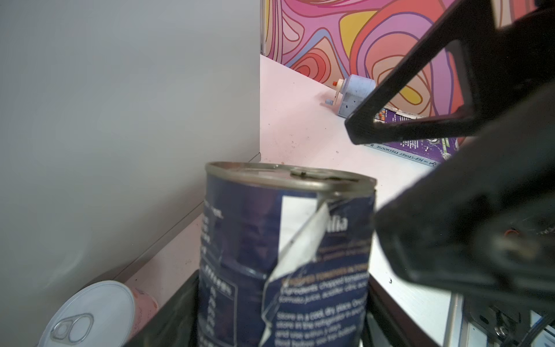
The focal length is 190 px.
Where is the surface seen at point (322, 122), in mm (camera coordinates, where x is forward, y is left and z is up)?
(480, -106, 110)

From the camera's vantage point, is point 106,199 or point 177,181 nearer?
point 106,199

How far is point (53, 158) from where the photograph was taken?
0.445 ft

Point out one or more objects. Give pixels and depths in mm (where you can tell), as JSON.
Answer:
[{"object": "purple book", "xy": [421, 147]}, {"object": "tall dark navy can", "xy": [285, 246], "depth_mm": 55}]

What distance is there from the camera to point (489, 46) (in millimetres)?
89

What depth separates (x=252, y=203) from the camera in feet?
0.187

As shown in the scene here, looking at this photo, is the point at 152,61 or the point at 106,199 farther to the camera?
the point at 106,199

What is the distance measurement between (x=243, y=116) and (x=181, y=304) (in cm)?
23.9

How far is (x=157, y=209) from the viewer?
238 mm

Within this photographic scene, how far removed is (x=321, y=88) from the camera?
57.4 cm

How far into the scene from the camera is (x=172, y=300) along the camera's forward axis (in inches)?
2.93

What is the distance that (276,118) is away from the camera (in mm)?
476

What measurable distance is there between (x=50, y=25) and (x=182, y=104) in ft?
0.305

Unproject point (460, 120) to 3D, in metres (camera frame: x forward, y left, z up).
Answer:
(0.102, -0.095, 0.025)

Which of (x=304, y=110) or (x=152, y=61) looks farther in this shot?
(x=304, y=110)

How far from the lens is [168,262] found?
10.70 inches

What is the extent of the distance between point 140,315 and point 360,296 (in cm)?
23.8

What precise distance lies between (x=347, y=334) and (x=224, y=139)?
249 mm
